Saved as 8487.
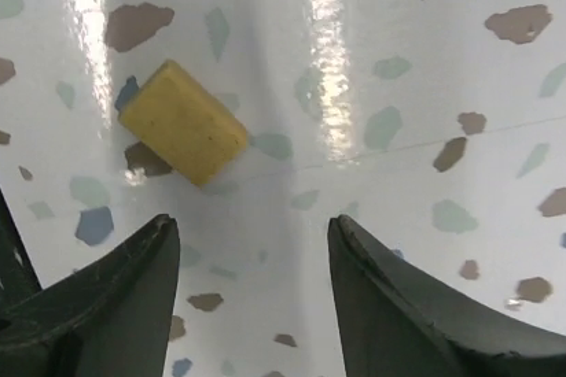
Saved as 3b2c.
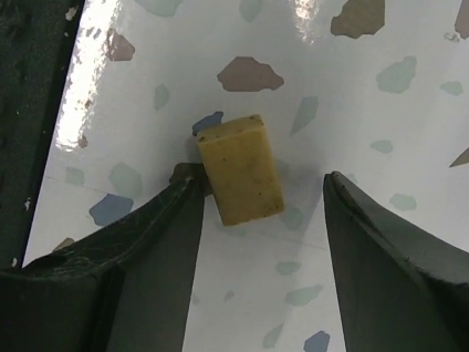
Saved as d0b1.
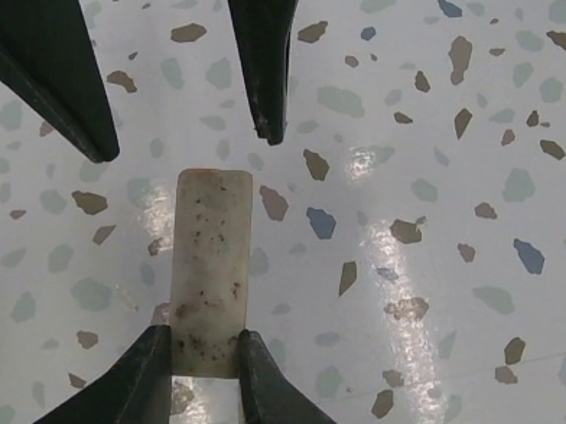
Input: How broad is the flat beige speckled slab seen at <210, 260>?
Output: Roughly 0.8 in.
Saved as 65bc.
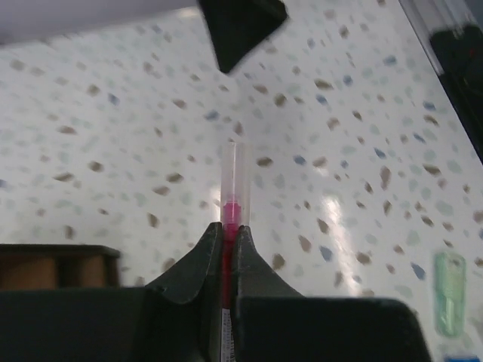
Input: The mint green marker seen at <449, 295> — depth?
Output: Roughly 12.0 in.
